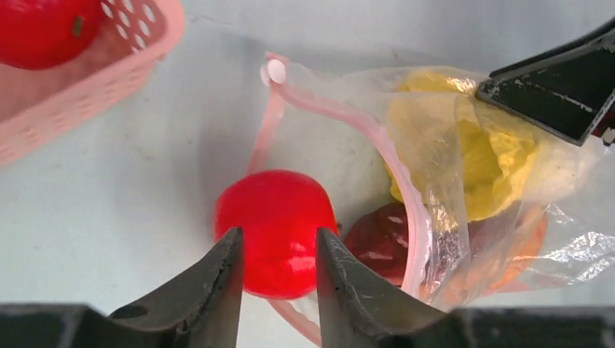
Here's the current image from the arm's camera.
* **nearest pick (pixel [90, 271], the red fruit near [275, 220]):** The red fruit near [275, 220].
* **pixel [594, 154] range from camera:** 13.1 inches.
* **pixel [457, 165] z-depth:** 10.6 inches.
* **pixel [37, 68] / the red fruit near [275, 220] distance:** 6.0 inches.
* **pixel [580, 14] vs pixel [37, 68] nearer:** Pixel [37, 68].
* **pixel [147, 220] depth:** 9.9 inches.
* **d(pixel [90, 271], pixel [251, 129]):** 5.6 inches.
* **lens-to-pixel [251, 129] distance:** 11.5 inches.
